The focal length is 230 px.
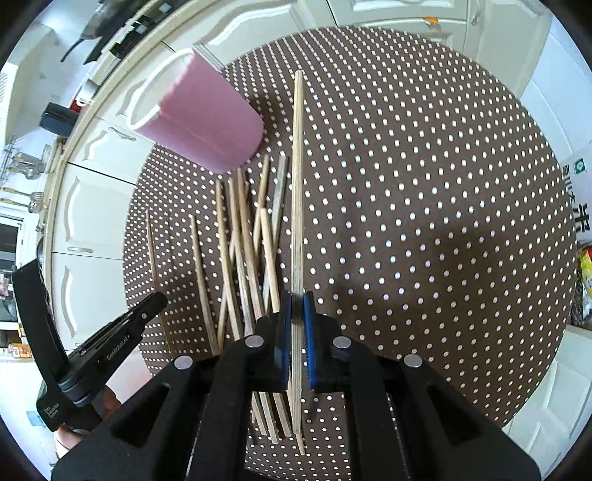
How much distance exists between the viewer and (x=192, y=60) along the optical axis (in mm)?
104

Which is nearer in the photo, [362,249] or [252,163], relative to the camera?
[362,249]

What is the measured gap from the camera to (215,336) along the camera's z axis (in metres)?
0.185

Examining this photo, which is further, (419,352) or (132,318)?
(132,318)

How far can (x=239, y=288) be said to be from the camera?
18.2cm

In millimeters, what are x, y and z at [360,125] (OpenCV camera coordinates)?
(51, -91, 158)

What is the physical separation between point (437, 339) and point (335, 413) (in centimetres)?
9.4

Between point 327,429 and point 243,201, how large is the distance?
0.203m

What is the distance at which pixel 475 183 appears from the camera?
121 millimetres

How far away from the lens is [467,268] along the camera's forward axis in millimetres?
119

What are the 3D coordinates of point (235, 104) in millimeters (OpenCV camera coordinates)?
(-48, -109, 155)

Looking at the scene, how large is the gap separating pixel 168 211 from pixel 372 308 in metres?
0.231

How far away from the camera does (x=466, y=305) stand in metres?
0.115

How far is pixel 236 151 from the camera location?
18.3 centimetres

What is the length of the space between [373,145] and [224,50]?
0.557 meters

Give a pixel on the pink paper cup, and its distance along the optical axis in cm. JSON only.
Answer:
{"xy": [199, 115], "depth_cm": 13.2}

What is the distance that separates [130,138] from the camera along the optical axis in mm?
657

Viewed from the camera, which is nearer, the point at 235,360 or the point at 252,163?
the point at 235,360
